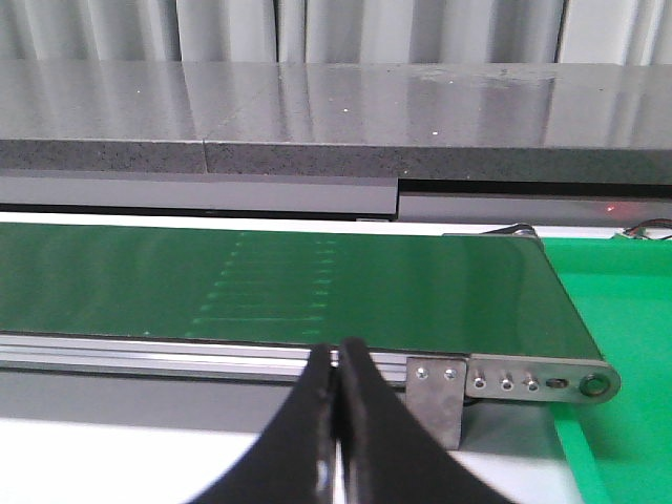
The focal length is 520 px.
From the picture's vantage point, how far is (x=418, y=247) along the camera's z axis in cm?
40.4

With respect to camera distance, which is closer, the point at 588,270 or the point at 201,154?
the point at 588,270

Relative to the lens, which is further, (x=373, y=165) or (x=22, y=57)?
(x=22, y=57)

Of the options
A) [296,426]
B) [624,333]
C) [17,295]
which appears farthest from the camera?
[624,333]

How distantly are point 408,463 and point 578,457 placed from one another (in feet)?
0.821

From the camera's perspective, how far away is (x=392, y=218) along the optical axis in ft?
2.042

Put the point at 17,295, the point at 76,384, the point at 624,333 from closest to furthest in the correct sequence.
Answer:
the point at 17,295
the point at 76,384
the point at 624,333

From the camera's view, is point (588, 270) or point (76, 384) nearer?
point (76, 384)

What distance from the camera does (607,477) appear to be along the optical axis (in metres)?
0.295

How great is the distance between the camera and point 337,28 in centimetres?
113.4

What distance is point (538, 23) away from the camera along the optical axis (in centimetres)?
107.1

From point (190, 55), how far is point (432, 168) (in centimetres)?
81.6

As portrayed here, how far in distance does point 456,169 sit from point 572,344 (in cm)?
30.3

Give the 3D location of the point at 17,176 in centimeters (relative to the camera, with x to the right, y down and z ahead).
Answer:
(-38.5, -7.7, 63.7)

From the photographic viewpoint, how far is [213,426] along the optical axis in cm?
33.7

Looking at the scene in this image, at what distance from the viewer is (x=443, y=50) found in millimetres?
1154

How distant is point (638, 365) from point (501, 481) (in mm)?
155

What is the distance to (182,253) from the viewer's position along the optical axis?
39.9 cm

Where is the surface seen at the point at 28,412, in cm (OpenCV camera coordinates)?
(-20.3, 11.5, 34.9)

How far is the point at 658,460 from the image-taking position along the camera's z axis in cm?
30.5

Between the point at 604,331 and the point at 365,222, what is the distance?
0.284m

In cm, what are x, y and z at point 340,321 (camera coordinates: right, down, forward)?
(0.5, 5.1, 31.9)

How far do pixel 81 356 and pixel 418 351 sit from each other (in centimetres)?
20.1
